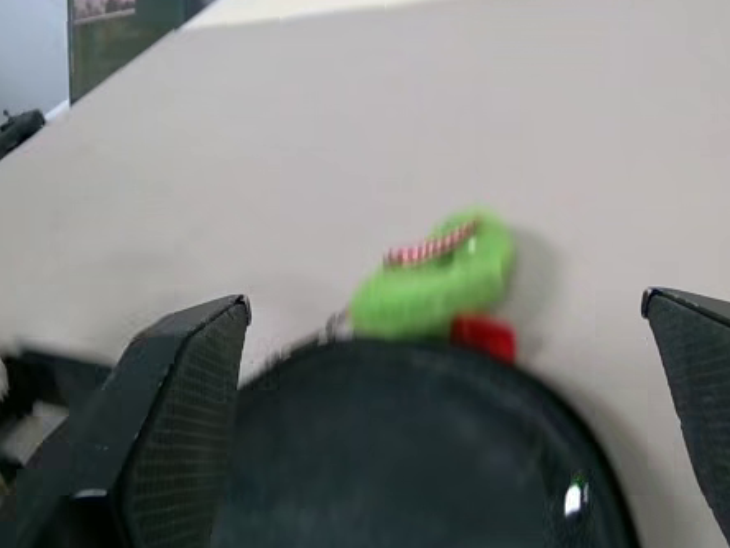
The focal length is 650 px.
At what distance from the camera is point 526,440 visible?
0.199 m

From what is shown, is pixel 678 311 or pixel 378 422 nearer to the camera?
pixel 678 311

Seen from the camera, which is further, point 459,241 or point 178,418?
point 459,241

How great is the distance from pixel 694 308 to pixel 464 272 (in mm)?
152

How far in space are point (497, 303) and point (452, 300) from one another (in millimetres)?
25

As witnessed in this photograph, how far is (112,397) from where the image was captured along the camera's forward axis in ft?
0.229

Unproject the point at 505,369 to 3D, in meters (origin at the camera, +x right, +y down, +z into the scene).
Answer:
(0.047, 0.032, 0.215)

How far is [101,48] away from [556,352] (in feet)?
3.277

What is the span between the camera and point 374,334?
0.246m

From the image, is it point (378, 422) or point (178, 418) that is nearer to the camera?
point (178, 418)

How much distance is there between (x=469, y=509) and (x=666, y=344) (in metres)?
0.113

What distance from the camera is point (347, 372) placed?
0.239 metres

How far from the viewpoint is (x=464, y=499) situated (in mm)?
197

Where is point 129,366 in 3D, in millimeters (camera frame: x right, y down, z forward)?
(-27, 11, 75)

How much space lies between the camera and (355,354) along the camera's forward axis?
24.3 centimetres

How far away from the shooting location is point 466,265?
246 mm

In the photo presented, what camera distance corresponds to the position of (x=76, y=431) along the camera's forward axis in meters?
0.066

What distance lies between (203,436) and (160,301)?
27.5 cm

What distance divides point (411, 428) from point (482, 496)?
0.035 meters

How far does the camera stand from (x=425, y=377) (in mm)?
227

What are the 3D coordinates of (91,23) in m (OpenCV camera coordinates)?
(-0.436, -0.399, 1.022)
